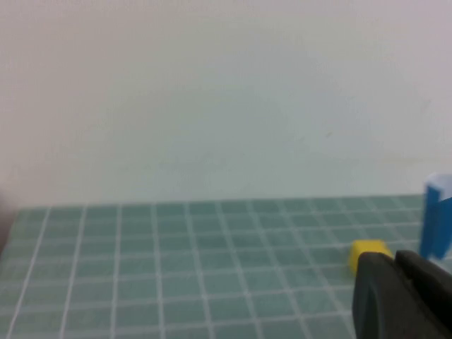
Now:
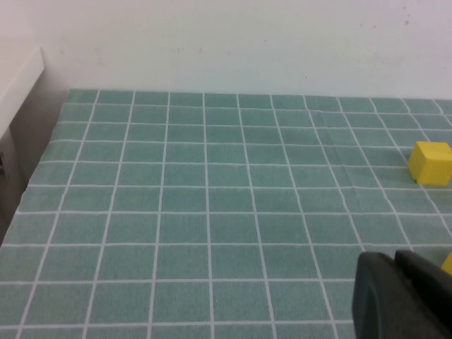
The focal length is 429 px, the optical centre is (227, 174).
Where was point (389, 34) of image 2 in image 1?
[318, 144]
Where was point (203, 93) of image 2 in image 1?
[153, 203]
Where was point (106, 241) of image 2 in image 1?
out of view
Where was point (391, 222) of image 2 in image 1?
[339, 322]
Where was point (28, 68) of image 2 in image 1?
out of view
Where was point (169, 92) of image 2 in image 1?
[120, 205]
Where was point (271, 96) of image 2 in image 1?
[219, 202]
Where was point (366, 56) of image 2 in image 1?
[300, 162]
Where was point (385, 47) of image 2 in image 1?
[316, 154]
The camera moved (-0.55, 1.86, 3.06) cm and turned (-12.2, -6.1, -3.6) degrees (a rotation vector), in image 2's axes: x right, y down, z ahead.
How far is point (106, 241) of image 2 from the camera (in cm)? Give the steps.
Match in image 1: out of view, so can't triangulate
Depth by eye ≈ 40.9 cm
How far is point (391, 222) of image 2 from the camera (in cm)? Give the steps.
Match in image 1: (339, 322)
Lens distortion: small
Without the rotation = (339, 322) rotated by (12.2, 6.1, 3.6) degrees = (376, 236)
Disparity in x = 376 − 391 = -15 px
Pixels from centre = 376 − 227 = 149 px
Depth = (focal length × move right − pixels from centre × move ahead) ÷ disparity = (429 × (-0.55) − 149 × 3.06) ÷ (-15) = (-235.95 − 455.94) ÷ (-15) = -691.89 ÷ (-15) = 46.1 cm
